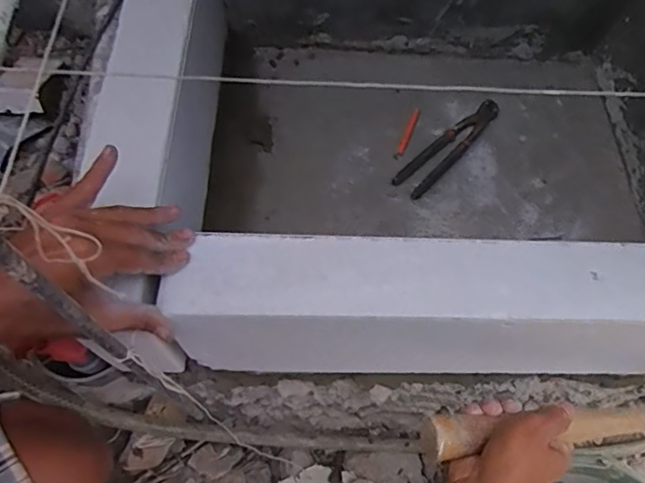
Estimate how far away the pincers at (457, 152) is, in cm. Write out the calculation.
Opposite edges: (498, 107), (410, 195)
Real size parallel to the image plane ≈ 19.0 cm
Size in the image = √((498 − 410)² + (195 − 107)²) = 124 px
Focal length ≈ 520 px
Distance = focal length × real size / size in the image = 520 × 19.0 / 124 = 79.7 cm
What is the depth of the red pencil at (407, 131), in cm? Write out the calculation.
Opposite edges: (418, 109), (396, 159)
Real size parallel to the image plane ≈ 8.5 cm
Size in the image = √((418 − 396)² + (159 − 109)²) = 55 px
Distance = focal length × real size / size in the image = 520 × 8.5 / 55 = 80.4 cm
